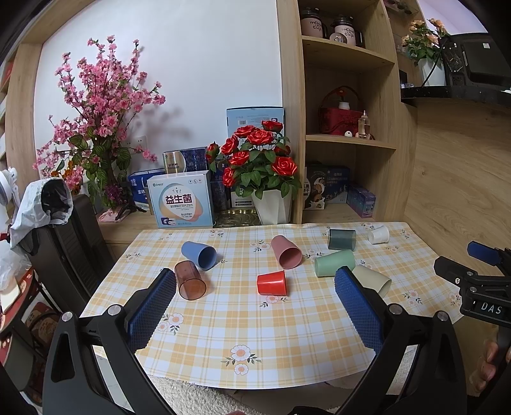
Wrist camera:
What's the grasp width for the red cup seen at (x=271, y=282)?

71 millimetres

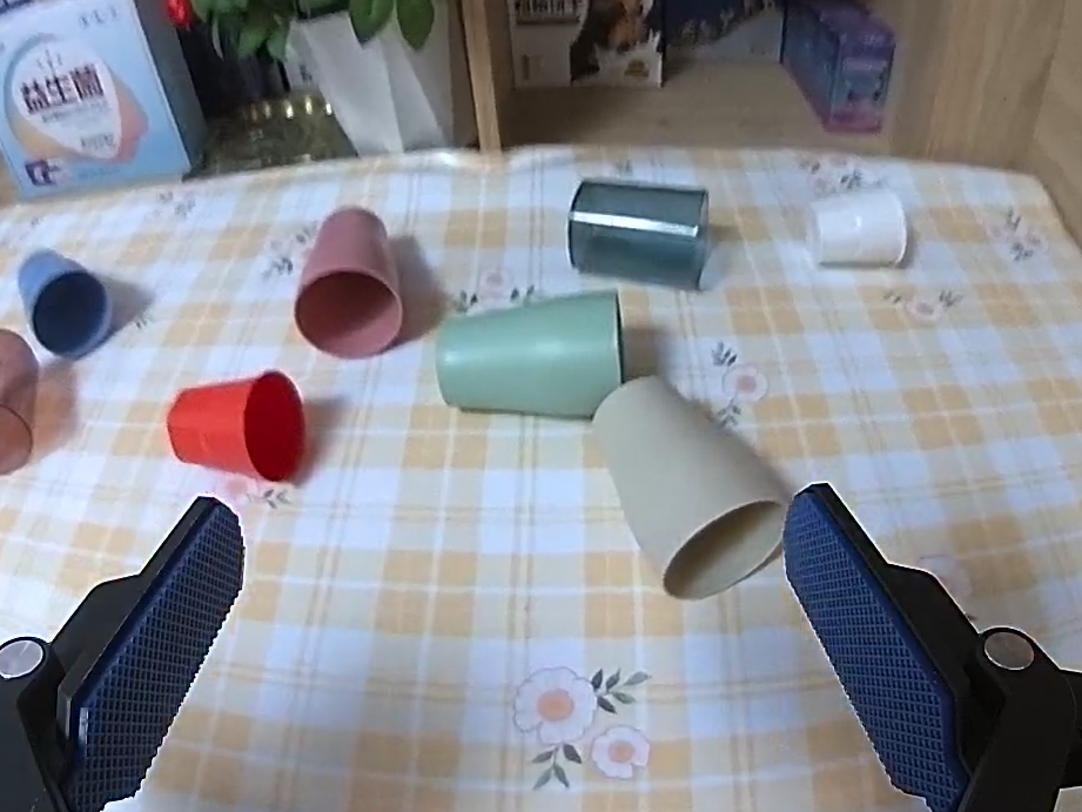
What's the grasp width for the dark teal cup seen at (x=639, y=233)?

97 millimetres

